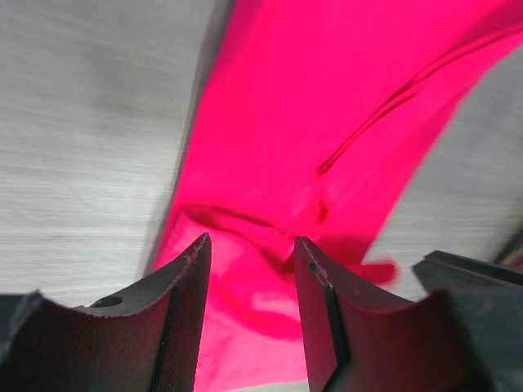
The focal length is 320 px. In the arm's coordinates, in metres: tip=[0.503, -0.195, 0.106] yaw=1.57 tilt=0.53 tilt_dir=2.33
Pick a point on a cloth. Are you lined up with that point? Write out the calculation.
Cloth: at (327, 122)
Spot straight below the gripper: (206, 168)
Offset right in the picture ≈ 0.092 m
Offset up in the picture ≈ 0.021 m
Picture right, in the arm's axes = (cos(yaw), sin(yaw)) = (cos(1.57), sin(1.57)) = (0.001, 1.000)
Picture up, in the arm's axes = (-sin(yaw), cos(yaw)) = (-1.000, 0.001)
Move = offset right × picture right + offset up × picture up = 0.092 × (0.001, 1.000) + 0.021 × (-1.000, 0.001) = (-0.021, 0.092) m
Target = tip + move = (0.503, -0.195) + (-0.021, 0.092) = (0.482, -0.103) m
Distance to move = √((-0.021)² + 0.092²) = 0.094 m
Lined up (within 0.02 m)? 0.094 ≥ 0.02, so no
